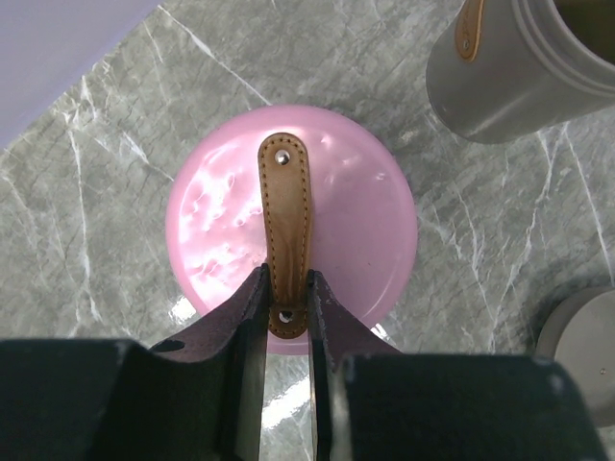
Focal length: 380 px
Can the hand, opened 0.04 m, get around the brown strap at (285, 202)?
Yes.
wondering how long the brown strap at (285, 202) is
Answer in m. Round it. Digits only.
0.08
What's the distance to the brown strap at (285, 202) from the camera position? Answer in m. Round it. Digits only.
0.15
